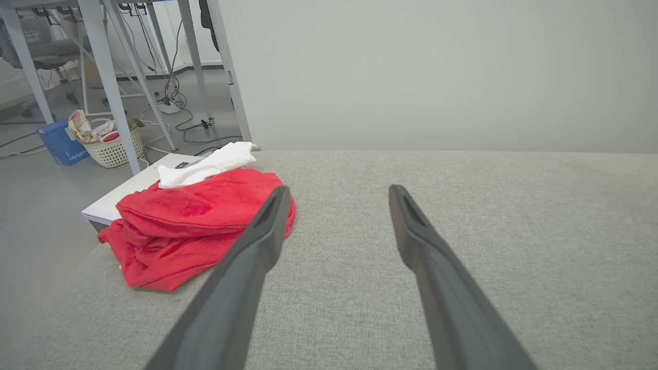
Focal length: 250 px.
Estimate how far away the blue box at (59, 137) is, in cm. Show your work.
Real span ≈ 21.1 cm
Edges: (51, 123), (74, 163)
Apparent span = √((74 - 51)² + (163 - 123)²) = 46 px
Distance = focal length · real span / apparent span = 250 · 21.1 / 46 = 114.7 cm
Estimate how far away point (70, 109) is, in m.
1.873
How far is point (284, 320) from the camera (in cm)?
21.8
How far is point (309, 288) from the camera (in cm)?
23.9
